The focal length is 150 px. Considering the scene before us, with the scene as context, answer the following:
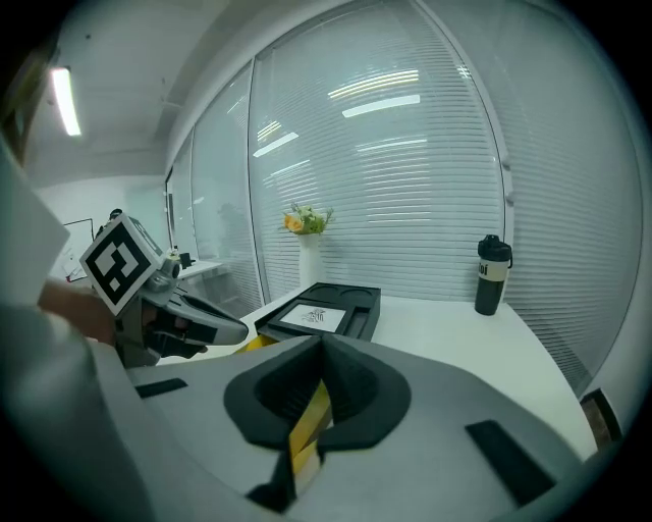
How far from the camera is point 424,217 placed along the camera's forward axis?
17.03 inches

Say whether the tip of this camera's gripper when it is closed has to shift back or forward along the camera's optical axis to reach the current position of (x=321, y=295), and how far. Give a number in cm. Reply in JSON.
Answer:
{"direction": "forward", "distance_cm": 28.8}

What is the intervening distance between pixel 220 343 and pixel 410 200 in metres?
0.564

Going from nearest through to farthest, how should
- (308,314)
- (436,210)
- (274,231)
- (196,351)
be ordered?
1. (196,351)
2. (308,314)
3. (436,210)
4. (274,231)

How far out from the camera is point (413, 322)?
1.156ft

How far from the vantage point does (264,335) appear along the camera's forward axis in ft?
0.912

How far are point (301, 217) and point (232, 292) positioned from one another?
99.8cm

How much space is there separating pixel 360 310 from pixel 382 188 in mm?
399

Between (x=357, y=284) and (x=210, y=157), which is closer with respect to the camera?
(x=357, y=284)

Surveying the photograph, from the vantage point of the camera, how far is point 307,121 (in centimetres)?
53.8

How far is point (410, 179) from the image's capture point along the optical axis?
1.402ft

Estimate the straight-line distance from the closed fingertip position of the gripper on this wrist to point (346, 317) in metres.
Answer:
0.191

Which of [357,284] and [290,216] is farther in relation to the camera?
[357,284]

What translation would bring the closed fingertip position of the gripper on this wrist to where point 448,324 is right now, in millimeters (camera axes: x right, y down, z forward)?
(316, 117, 204)

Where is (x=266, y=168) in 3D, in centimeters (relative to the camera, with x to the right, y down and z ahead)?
(-30.5, -45.2, 69.1)

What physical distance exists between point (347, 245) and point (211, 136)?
1477 mm

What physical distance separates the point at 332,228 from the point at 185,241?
6.594ft

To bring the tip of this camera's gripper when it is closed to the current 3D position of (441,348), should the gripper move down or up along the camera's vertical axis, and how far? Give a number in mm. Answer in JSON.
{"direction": "down", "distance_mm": 135}

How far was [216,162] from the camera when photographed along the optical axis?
90.6 centimetres

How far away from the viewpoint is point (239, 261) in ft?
3.120

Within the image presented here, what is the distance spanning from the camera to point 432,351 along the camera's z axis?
0.248 metres

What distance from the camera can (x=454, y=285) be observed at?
41.8cm

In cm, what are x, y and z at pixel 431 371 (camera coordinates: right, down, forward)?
(4.3, 4.7, 4.8)

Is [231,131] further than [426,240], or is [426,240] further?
[231,131]

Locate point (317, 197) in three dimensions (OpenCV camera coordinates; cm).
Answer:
(-3.7, -24.3, 59.6)

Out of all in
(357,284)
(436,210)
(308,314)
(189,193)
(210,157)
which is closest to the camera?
(308,314)

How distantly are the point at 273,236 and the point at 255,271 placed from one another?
10.03 inches
